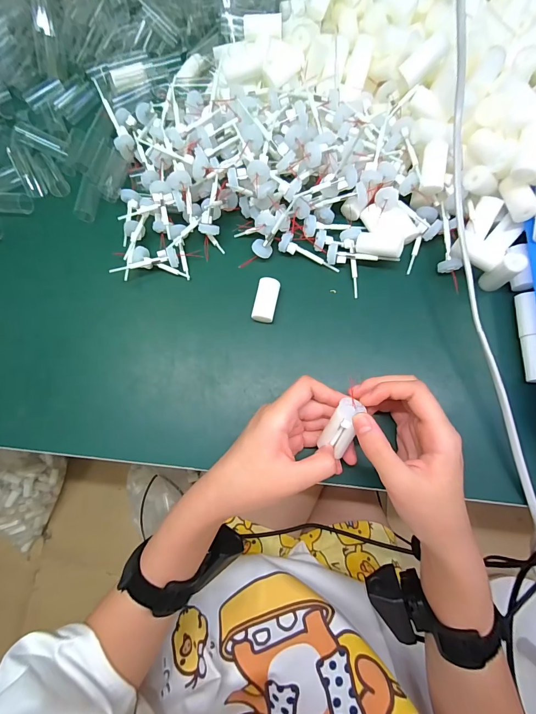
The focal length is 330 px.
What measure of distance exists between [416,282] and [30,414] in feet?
1.334

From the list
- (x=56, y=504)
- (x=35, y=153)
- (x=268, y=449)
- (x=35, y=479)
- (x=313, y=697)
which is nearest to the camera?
(x=268, y=449)

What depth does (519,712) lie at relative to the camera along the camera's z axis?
277 millimetres

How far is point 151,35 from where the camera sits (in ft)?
1.320

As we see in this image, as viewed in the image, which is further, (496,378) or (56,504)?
(56,504)

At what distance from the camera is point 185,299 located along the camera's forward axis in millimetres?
339

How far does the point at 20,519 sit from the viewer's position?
922 mm

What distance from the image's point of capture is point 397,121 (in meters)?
0.313

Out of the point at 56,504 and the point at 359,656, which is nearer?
the point at 359,656

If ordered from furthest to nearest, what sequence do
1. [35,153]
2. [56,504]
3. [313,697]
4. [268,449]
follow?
[56,504] → [35,153] → [313,697] → [268,449]

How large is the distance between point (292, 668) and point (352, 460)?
209 mm

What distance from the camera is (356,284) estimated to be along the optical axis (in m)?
0.326

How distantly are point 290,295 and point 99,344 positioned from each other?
20.7cm

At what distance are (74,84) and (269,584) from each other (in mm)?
646

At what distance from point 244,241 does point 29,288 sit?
0.800ft

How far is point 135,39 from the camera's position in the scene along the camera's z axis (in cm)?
40.2

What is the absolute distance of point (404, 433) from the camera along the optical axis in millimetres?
273

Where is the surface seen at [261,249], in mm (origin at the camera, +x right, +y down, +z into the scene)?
(-6, -110, 334)

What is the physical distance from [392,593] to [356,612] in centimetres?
11.1

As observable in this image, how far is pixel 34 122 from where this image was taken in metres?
0.387

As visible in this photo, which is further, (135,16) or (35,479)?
(35,479)

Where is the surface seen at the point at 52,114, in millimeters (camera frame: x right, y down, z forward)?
(-261, -295, 399)

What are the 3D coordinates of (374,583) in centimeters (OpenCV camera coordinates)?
(9.6, 20.4, 29.5)
